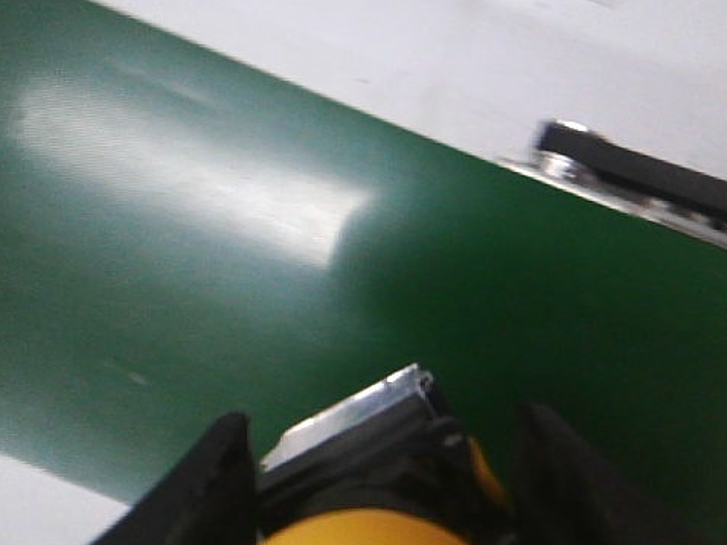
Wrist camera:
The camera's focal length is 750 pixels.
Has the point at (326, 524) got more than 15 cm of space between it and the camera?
no
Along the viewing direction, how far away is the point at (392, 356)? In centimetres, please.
about 24.5 cm
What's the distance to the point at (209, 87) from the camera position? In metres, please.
about 0.244 m
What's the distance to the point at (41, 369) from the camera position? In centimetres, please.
about 24.9 cm
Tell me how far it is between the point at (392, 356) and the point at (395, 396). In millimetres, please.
about 128 mm
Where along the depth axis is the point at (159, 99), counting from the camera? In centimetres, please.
about 24.5 cm
